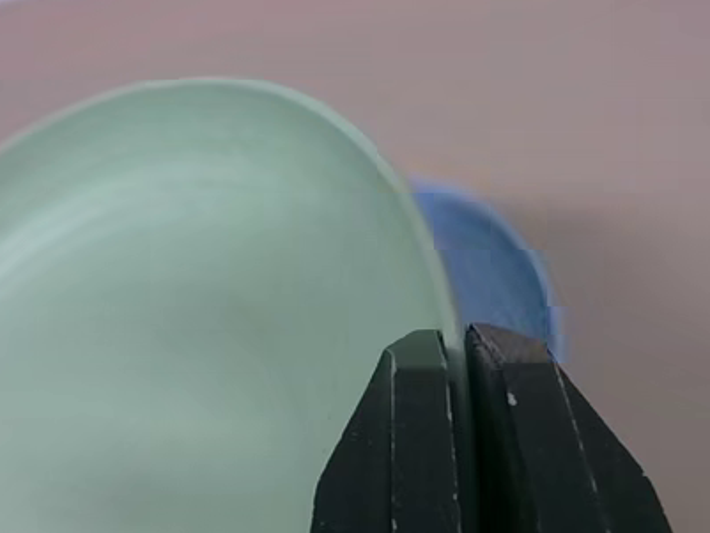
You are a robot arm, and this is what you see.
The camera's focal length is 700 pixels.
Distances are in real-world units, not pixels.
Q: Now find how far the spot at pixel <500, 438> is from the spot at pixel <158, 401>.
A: Approx. 9.1 centimetres.
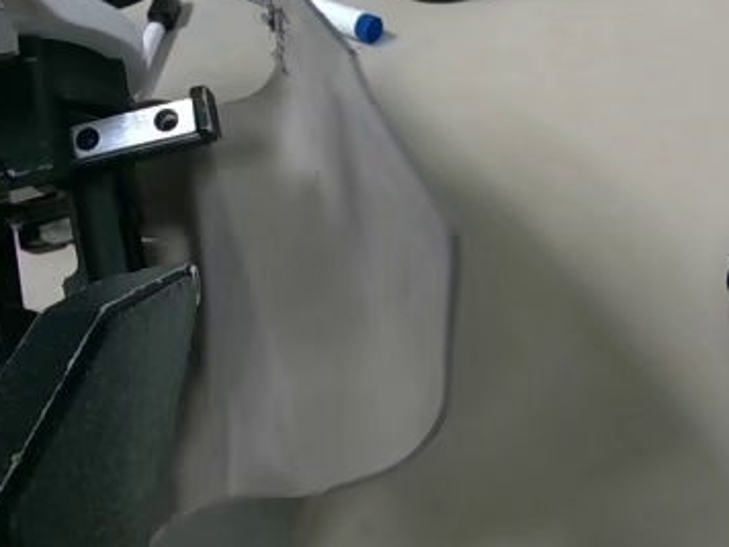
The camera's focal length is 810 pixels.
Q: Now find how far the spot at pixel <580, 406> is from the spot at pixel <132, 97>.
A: Approx. 14.4 centimetres.
